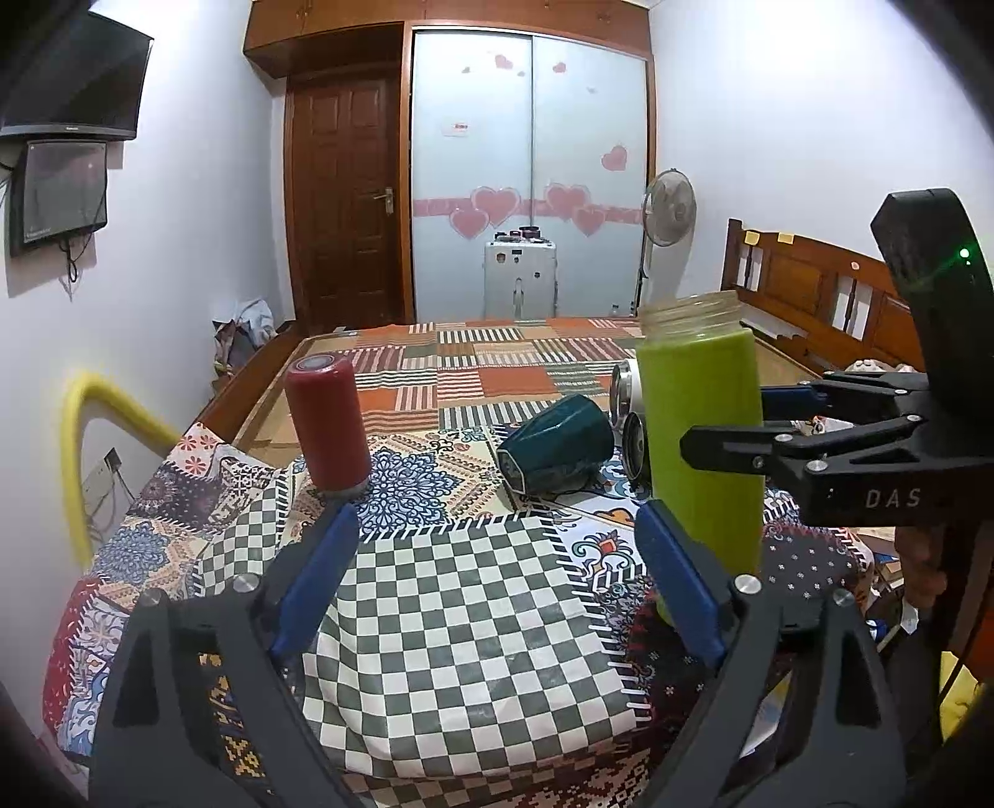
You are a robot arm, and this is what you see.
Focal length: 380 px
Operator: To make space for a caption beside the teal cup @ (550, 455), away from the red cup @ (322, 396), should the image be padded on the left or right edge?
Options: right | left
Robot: right
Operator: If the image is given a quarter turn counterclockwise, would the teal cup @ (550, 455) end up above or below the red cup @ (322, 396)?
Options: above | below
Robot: above
